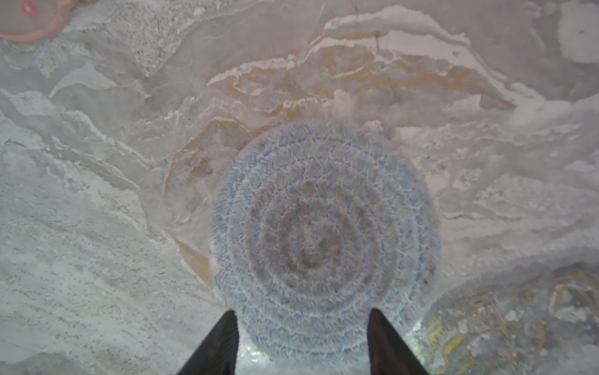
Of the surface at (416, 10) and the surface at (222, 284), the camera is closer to the surface at (416, 10).
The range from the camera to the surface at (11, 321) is 14.5 cm.
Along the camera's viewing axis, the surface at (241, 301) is 12.4 cm out.
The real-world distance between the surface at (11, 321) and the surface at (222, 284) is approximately 13.5 cm.
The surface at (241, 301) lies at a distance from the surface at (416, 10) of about 14.5 cm.
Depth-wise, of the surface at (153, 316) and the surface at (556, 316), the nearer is the surface at (556, 316).
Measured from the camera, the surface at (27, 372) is 14.8 cm away.
